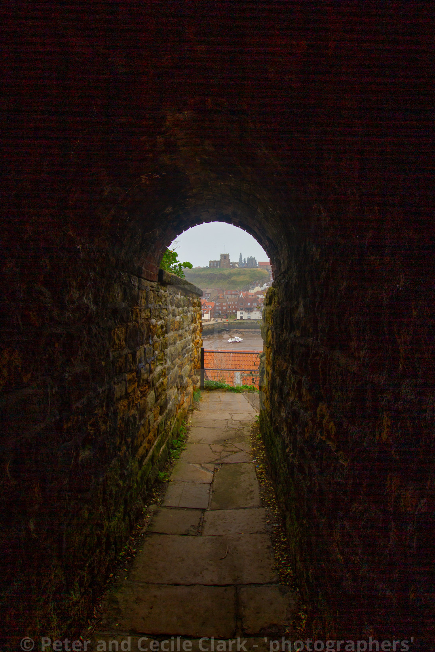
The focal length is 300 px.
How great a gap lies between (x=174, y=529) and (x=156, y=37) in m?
3.32

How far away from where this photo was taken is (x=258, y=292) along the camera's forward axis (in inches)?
1956

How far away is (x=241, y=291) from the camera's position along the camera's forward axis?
5492 cm

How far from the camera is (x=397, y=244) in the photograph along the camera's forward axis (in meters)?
0.96

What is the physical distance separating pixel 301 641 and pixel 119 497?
1481 millimetres

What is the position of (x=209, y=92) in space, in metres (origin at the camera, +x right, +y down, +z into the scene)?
(-0.04, -1.20, 1.52)

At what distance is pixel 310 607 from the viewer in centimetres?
170

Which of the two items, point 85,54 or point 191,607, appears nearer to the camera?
point 85,54

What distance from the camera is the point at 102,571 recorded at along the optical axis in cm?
199

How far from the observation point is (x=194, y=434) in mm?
4758

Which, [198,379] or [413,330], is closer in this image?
[413,330]

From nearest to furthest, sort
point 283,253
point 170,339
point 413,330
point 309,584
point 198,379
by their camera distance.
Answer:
point 413,330
point 309,584
point 283,253
point 170,339
point 198,379

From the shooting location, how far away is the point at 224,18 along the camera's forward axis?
1.11 m

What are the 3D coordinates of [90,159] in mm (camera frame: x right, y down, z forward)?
(-699, -914, 1622)

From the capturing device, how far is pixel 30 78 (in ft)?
3.83

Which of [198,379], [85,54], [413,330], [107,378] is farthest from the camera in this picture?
[198,379]

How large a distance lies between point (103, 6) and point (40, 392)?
1.59 meters

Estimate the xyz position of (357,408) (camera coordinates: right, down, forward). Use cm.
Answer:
(58, 34, 123)

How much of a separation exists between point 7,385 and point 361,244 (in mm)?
1557

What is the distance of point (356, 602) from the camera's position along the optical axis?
3.81ft

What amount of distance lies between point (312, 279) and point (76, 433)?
1750 mm

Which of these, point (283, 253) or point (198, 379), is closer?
point (283, 253)

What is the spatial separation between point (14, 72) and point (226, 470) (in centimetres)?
385
